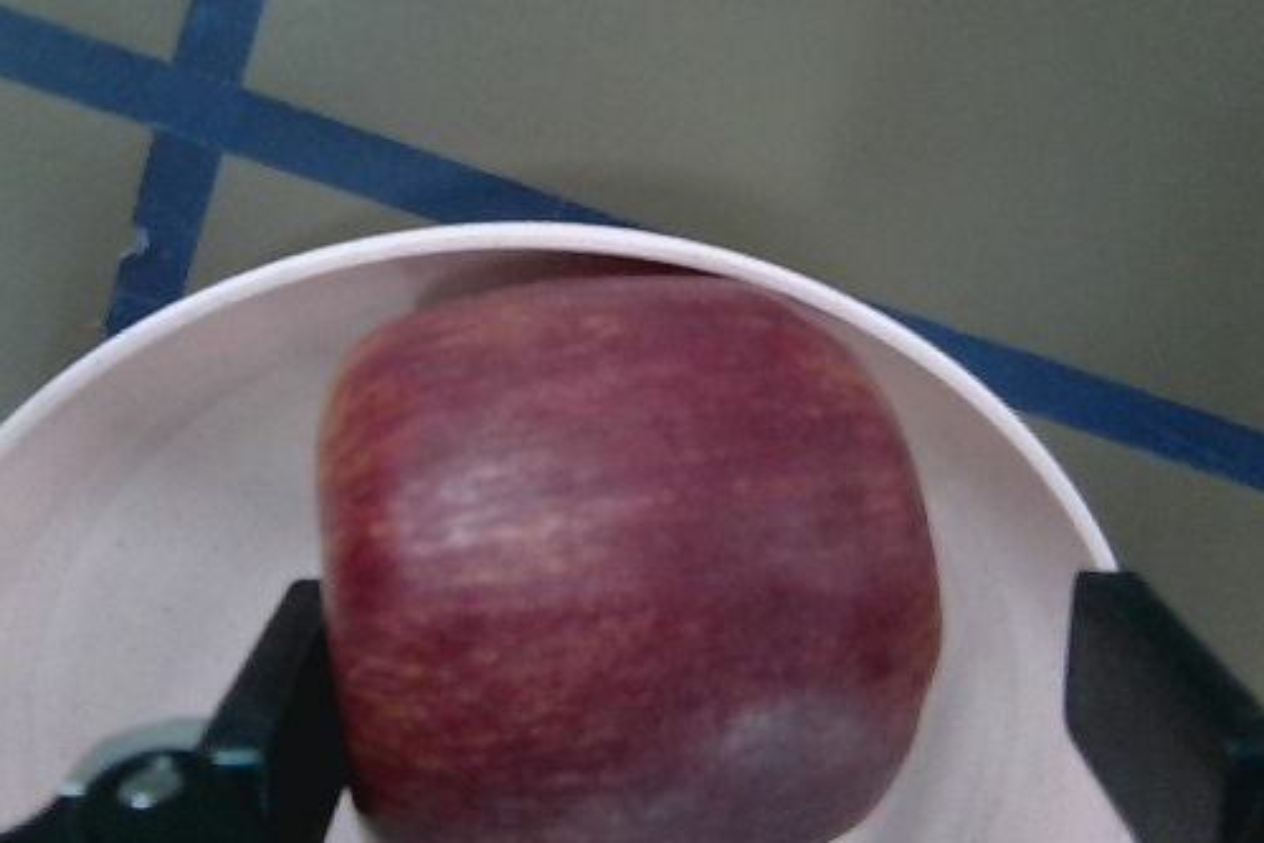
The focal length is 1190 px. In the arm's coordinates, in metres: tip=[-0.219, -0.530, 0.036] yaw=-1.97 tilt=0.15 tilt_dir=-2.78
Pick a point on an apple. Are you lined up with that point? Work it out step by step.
Apple: pixel (634, 603)
Spot straight below the gripper: (709, 606)
Gap right in the image ≈ -0.012 m
Gap up in the image ≈ 0.022 m
Image right, in the arm's axes = (cos(yaw), sin(yaw)) = (cos(-1.97), sin(-1.97)) = (-0.389, -0.921)
Image up, in the arm's axes = (-sin(yaw), cos(yaw)) = (0.921, -0.389)
Move = gap right * image right + gap up * image up = -0.012 * (-0.389, -0.921) + 0.022 * (0.921, -0.389) = (0.025, 0.002) m
New position = tip + move = (-0.219, -0.530) + (0.025, 0.002) = (-0.194, -0.528) m
Length of the move = sqrt(0.025^2 + 0.002^2) = 0.025 m
Lined up (within 0.02 m)? 0.025 >= 0.02, so no
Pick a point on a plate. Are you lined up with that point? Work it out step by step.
Plate: pixel (82, 591)
Spot straight below the gripper: (709, 606)
Gap right in the image ≈ -0.093 m
Gap up in the image ≈ -0.008 m
Image right, in the arm's axes = (cos(yaw), sin(yaw)) = (cos(-1.97), sin(-1.97)) = (-0.389, -0.921)
Image up, in the arm's axes = (-sin(yaw), cos(yaw)) = (0.921, -0.389)
Move = gap right * image right + gap up * image up = -0.093 * (-0.389, -0.921) + (-0.008) * (0.921, -0.389) = (0.029, 0.089) m
New position = tip + move = (-0.219, -0.530) + (0.029, 0.089) = (-0.190, -0.441) m
Length of the move = sqrt(0.029^2 + 0.089^2) = 0.094 m
Lined up (within 0.02 m)? 0.094 >= 0.02, so no
